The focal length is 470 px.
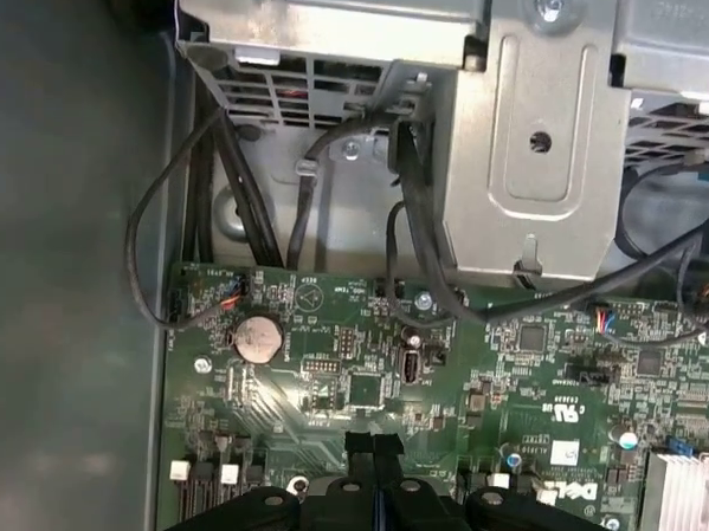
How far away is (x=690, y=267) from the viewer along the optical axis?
22.8 centimetres

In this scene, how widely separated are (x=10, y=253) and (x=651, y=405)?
259 millimetres

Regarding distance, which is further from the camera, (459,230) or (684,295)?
(684,295)

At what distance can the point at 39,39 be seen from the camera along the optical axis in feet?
0.34

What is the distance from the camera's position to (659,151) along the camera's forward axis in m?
0.20

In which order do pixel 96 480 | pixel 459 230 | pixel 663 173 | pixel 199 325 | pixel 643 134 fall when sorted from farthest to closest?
pixel 663 173 > pixel 199 325 > pixel 643 134 > pixel 96 480 > pixel 459 230

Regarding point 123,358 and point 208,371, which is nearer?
point 123,358

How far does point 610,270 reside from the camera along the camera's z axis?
230 millimetres

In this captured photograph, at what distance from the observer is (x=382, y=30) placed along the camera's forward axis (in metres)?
0.12

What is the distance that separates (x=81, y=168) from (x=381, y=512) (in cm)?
11.9

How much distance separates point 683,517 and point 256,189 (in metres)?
0.25

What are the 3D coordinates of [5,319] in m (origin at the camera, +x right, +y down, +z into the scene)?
(-0.074, 0.012, 0.097)

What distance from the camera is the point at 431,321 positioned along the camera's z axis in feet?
0.69

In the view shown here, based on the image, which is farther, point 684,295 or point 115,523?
point 684,295

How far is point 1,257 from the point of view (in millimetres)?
95

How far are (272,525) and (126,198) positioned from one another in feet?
0.37

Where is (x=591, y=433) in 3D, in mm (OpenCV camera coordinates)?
(113, 80, 221)

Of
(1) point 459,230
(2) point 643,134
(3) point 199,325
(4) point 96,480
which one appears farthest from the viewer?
(3) point 199,325

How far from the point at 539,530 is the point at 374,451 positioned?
54mm

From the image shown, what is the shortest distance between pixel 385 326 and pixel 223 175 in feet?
0.34

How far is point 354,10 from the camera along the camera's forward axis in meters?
0.12

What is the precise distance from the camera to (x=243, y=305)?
20.5 centimetres

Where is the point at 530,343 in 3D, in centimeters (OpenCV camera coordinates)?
(8.1, 3.6, 21.6)
